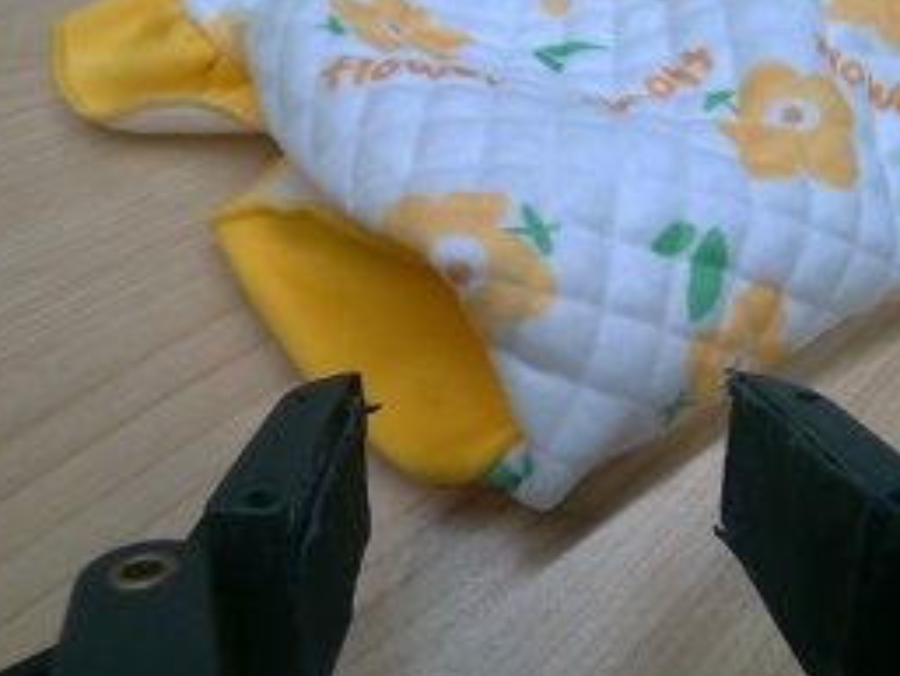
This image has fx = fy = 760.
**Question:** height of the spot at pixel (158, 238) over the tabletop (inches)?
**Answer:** Its height is 0.0 inches.

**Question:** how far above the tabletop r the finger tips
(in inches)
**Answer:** The drop is 0.8 inches.

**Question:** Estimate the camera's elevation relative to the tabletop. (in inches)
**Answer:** It's 4.9 inches up.

